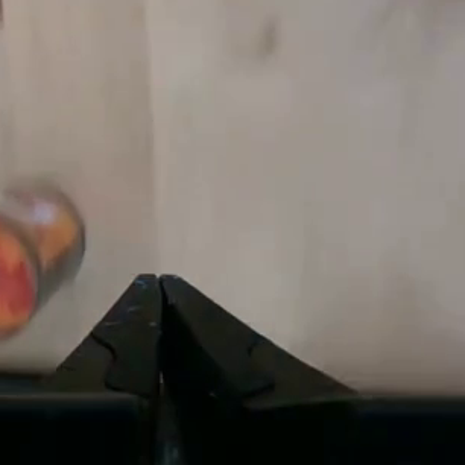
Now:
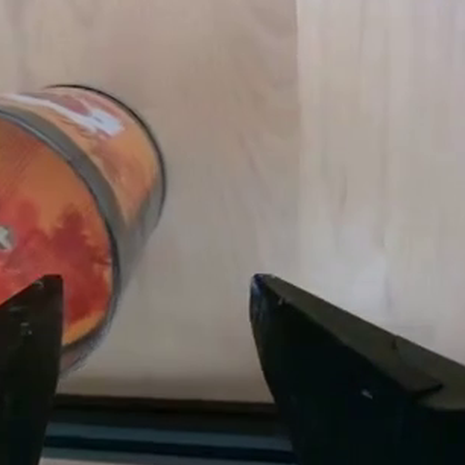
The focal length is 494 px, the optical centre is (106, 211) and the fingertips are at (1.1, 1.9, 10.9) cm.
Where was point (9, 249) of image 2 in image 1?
out of view
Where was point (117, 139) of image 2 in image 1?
[47, 222]
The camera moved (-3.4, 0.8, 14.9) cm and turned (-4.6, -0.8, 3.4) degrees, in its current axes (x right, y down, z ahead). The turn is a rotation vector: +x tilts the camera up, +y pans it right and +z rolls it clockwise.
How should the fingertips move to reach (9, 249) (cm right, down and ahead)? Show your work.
Match in image 1: out of view, so can't triangulate
Depth by eye ~ 13.6 cm
Right of the camera = (x - centre x) * depth / focal length = (9 - 106) * 13.6 / 494 = -2.7 cm
Down from the camera = (y - centre y) * depth / focal length = (249 - 211) * 13.6 / 494 = 1.0 cm
From the fingertips = (right, down, depth) - fingertips = (-2.7, 1.0, 13.6) - (1.1, 1.9, 10.9) = (-3.8, -0.9, 2.7) cm
Between the fingers? no
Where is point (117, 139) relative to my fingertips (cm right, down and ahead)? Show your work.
Match in image 1: (47, 222)
Lens distortion: small
Corrected for the turn = (47, 222) rotated by (4.6, 0.8, -3.4) degrees = (53, 186)
Shift in x = 53 - 117 = -64 px
Pixels from centre = 53 - 106 = -53 px
Depth = (focal length * move right - pixels from centre * move ahead) / shift = (494 * (-3.4) - (-53) * 14.9) / (-64) = (-1679.6 - (-789.7)) / (-64) = -889.9 / (-64) = 13.9 cm
Right of the camera = (x - centre x) * depth / focal length = (117 - 106) * 13.9 / 494 = 0.3 cm
Down from the camera = (y - centre y) * depth / focal length = (139 - 211) * 13.9 / 494 = -2.0 cm
From the fingertips = (right, down, depth) - fingertips = (0.3, -2.0, 13.9) - (1.1, 1.9, 10.9) = (-0.8, -3.9, 3.0) cm
Between the fingers? no
